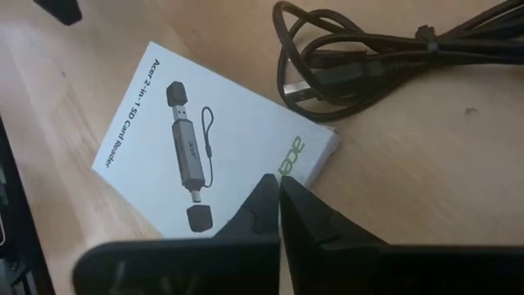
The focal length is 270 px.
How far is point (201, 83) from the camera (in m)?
0.134
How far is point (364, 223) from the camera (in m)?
0.110
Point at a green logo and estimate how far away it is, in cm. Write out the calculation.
Pixel: (286, 166)
Endpoints: (282, 174), (301, 139)
Size in the image = √((301 - 282)² + (174 - 139)²) = 40 px
Real size ≈ 1.7 cm
Depth = focal length × real size / size in the image = 270 × 1.7 / 40 = 11.5 cm
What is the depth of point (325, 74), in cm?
11.0
